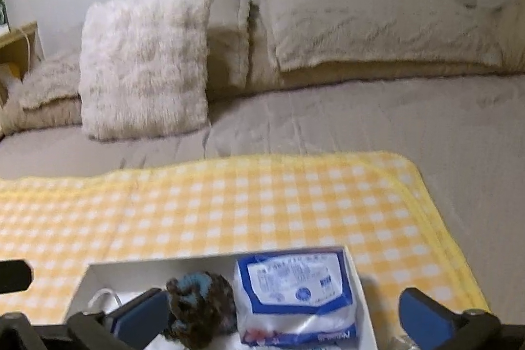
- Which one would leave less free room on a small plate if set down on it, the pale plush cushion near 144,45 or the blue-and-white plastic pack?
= the pale plush cushion
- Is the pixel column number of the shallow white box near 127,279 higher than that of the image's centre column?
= no
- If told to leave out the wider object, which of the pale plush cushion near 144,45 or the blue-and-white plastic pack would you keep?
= the blue-and-white plastic pack
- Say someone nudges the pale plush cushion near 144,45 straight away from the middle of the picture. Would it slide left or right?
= left
